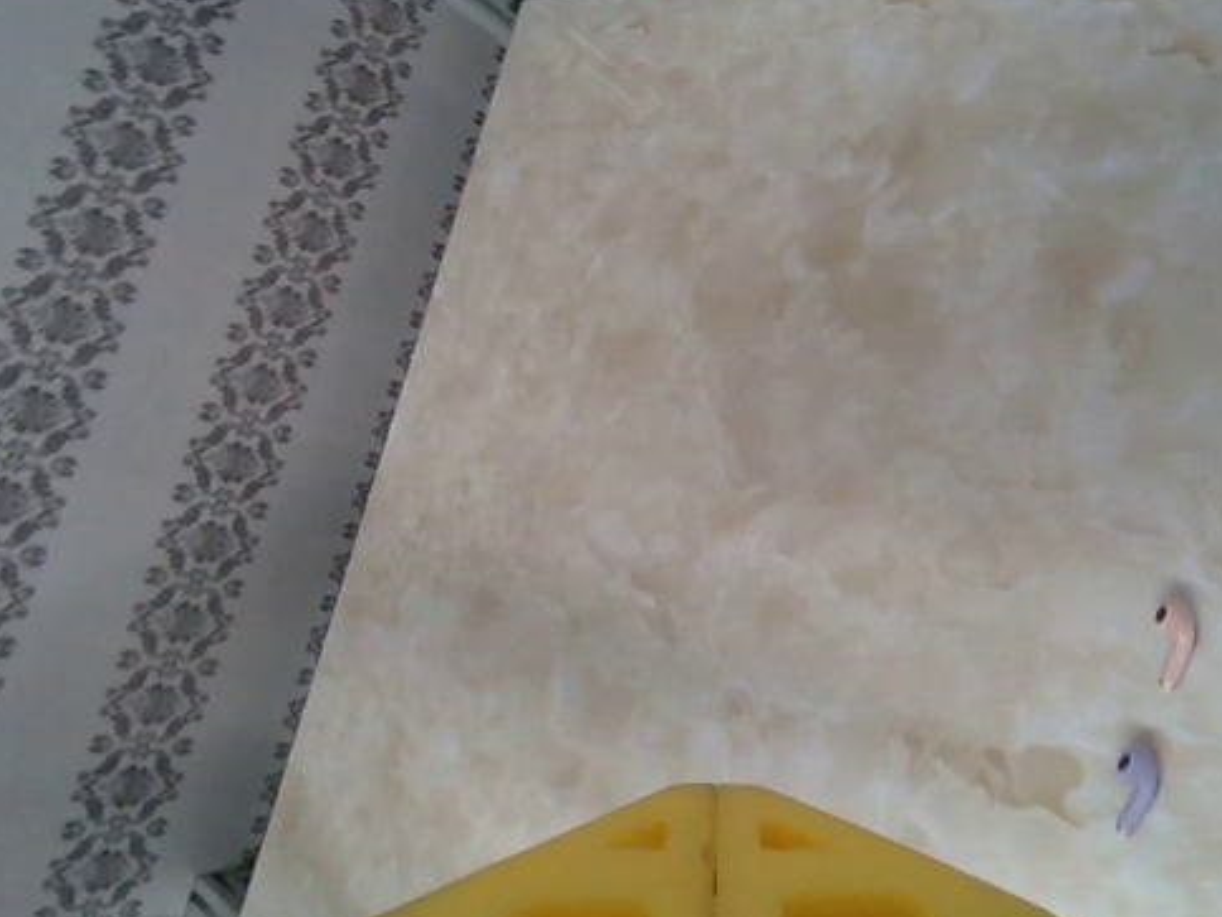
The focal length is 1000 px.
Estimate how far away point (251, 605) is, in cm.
74.0
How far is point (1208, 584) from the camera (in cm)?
36.5
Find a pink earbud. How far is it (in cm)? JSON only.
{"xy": [1175, 615], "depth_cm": 36.1}
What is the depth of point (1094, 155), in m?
0.436
